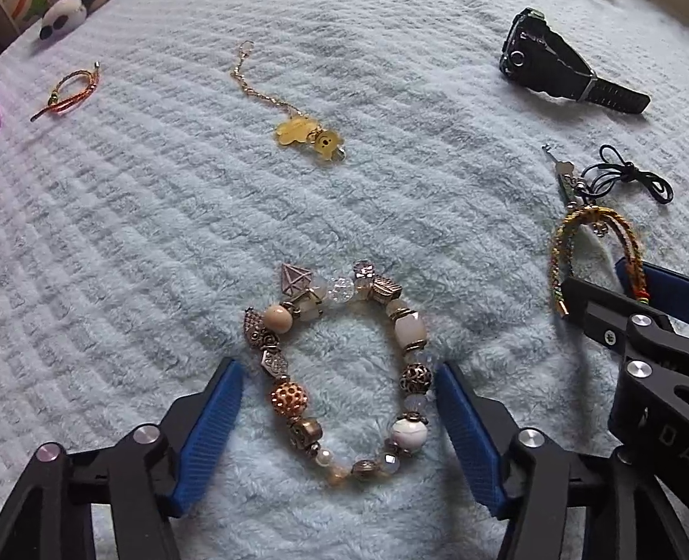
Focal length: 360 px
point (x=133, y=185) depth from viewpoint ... 15.0 centimetres.
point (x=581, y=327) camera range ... 11.4 centimetres.
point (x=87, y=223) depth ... 14.1 centimetres.
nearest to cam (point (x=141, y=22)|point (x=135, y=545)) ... Point (x=135, y=545).
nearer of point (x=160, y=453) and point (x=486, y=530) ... Point (x=160, y=453).
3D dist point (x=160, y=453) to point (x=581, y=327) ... 14.0 centimetres.
